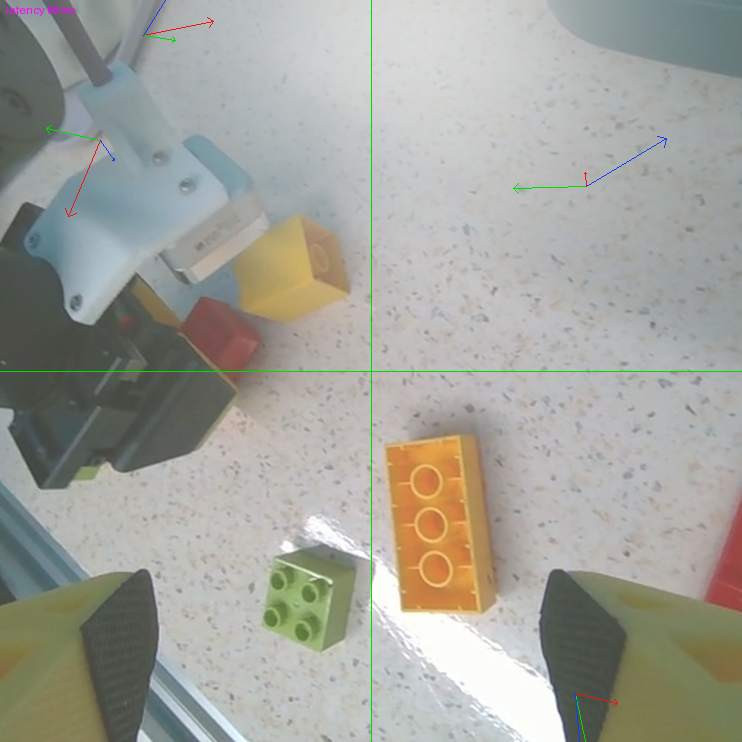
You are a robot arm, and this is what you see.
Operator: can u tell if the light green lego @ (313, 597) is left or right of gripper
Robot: Left
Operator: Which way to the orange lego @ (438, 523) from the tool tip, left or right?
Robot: Right
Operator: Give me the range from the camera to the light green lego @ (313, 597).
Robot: About 250 millimeters
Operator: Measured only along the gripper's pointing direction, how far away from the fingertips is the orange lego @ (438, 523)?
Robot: About 110 millimeters
